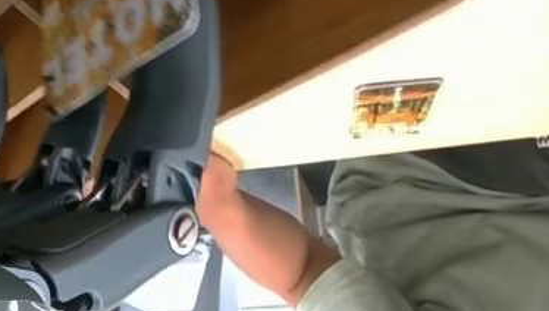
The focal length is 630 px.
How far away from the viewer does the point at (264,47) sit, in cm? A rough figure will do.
16 cm
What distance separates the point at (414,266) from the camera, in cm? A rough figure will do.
84 cm
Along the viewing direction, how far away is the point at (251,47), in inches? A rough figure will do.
6 in
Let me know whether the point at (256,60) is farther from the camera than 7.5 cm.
Yes
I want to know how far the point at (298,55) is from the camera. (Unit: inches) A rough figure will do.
6 in
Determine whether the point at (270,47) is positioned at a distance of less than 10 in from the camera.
Yes
